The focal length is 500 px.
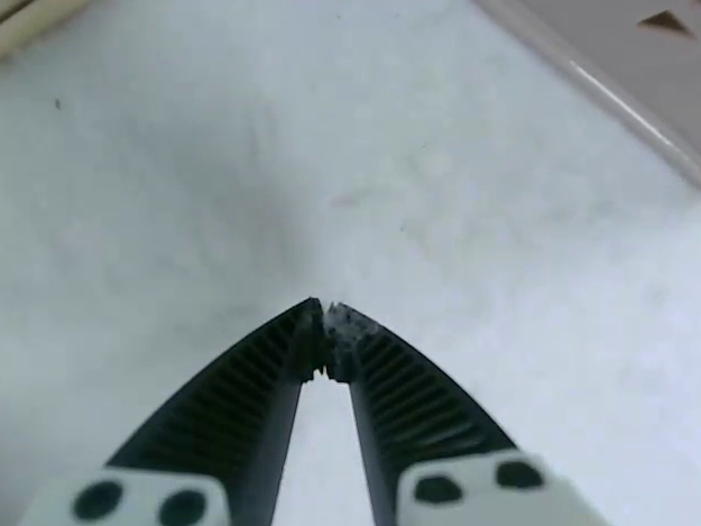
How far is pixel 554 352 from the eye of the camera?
159mm

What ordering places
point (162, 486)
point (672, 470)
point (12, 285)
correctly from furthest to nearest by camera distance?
point (672, 470) > point (12, 285) > point (162, 486)

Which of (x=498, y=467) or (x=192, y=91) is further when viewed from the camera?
(x=192, y=91)

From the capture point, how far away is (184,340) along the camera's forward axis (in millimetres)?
137

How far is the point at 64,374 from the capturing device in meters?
0.131

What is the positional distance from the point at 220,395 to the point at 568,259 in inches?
4.56

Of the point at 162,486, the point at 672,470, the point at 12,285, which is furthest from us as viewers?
the point at 672,470

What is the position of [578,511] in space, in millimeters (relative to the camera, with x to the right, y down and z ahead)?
(33, 36, 72)

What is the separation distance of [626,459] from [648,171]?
95 millimetres

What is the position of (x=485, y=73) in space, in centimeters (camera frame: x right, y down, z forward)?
(4.1, -5.8, 15.3)

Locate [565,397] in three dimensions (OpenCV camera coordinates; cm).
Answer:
(6.8, 4.3, 16.0)

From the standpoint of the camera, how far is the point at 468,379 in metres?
0.154

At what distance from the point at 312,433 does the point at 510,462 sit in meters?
0.076

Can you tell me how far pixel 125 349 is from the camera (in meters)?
0.134

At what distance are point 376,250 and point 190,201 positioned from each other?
0.053 m

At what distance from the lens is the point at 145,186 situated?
13.4 cm

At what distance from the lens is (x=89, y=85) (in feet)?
0.430

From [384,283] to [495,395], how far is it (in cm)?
5.0

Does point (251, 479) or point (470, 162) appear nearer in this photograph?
point (251, 479)

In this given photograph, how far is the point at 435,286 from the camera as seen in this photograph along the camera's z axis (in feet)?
0.498

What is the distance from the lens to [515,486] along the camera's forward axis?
7.6 cm

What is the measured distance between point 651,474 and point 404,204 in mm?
122

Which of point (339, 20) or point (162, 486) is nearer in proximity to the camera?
point (162, 486)
